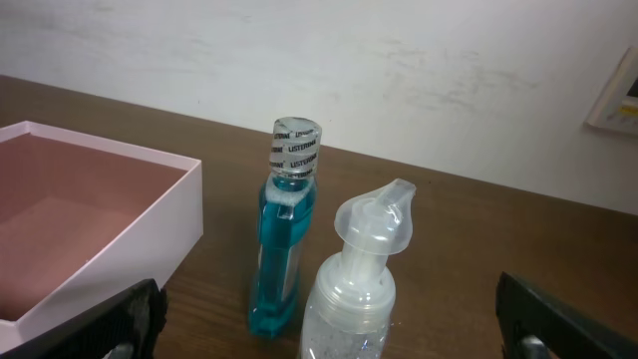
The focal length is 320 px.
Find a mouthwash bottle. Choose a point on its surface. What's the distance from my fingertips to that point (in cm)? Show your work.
Where the fingertips would meet: pixel (315, 297), depth ≈ 9.5 cm
Mouthwash bottle: pixel (289, 188), depth ≈ 21.0 cm
Ahead = object depth − fingertip depth = 21.0 − 9.5 = 11.5 cm
Right of the fingertips ≈ -1.7 cm
Down from the fingertips ≈ -2.8 cm
Total distance = √(ahead² + right² + down²) = √(11.5² + (-1.7)² + (-2.8)²) = 12.0 cm
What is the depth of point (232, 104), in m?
0.62
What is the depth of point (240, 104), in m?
0.62
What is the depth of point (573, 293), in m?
0.37
